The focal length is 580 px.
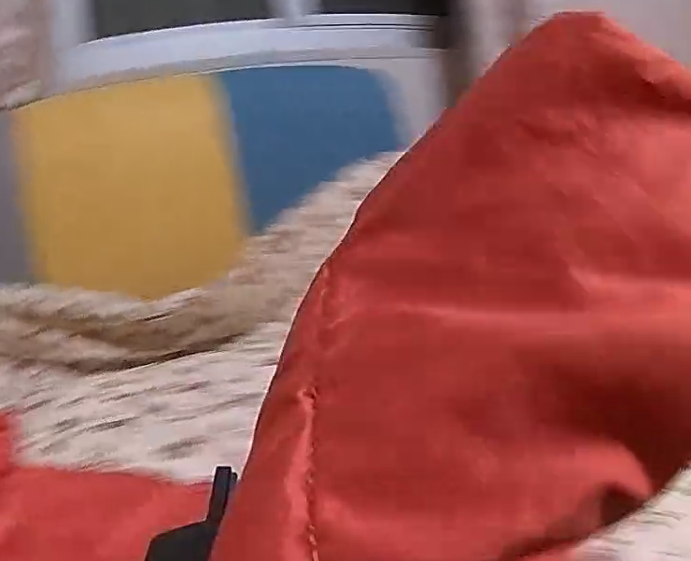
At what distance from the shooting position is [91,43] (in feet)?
4.057

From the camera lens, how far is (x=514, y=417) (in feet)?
0.226

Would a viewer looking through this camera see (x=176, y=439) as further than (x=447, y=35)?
No

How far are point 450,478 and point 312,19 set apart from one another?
5.018 ft

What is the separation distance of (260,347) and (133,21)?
1084mm

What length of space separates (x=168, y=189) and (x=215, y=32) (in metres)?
0.575

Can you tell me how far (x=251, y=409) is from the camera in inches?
17.85

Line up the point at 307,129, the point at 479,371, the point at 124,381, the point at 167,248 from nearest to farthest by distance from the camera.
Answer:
the point at 479,371
the point at 124,381
the point at 167,248
the point at 307,129

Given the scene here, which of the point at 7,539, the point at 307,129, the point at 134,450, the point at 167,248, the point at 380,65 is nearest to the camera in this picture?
the point at 7,539

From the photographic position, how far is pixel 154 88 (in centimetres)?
104.8

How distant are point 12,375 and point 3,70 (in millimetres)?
644

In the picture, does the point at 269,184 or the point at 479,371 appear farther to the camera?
the point at 269,184

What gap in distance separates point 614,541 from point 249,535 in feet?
0.960

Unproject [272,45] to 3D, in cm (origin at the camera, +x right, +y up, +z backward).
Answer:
(-17.0, 61.0, -138.6)

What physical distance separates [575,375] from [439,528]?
0.083 ft

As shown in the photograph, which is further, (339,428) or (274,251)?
(274,251)

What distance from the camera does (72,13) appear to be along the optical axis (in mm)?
1221

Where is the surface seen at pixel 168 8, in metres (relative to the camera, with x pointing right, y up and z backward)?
(-0.447, 0.749, -1.378)

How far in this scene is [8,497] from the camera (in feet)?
0.975

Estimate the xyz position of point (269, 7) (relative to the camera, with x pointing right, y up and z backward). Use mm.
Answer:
(-180, 741, -1413)

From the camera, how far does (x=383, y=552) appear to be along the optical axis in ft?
0.213

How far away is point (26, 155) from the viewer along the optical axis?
920mm

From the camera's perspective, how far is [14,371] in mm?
852
